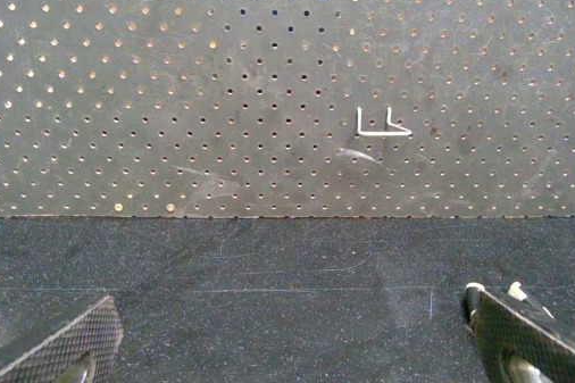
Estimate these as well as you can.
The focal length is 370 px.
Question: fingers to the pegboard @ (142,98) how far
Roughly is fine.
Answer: 279 mm

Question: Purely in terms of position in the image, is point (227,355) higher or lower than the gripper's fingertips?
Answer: lower

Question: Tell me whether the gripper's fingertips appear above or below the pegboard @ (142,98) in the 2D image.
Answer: below

